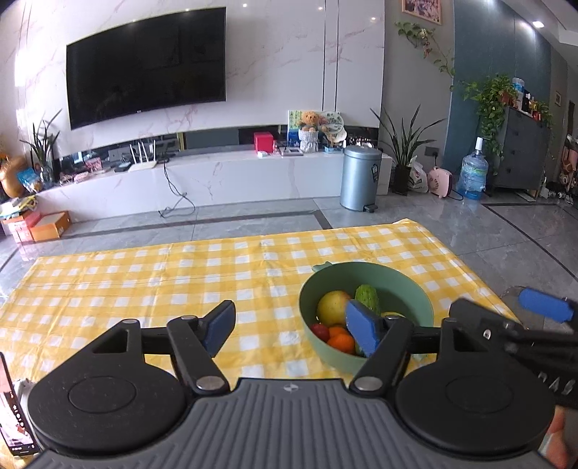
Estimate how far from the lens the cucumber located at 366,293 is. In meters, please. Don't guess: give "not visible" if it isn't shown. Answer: 0.39 meters
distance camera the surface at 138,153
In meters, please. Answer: 1.67 meters
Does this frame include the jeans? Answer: no
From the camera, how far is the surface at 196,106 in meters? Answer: 1.64 meters
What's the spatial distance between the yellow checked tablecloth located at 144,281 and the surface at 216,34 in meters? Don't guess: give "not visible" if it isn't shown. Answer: 1.64 meters
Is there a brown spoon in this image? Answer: no
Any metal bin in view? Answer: yes
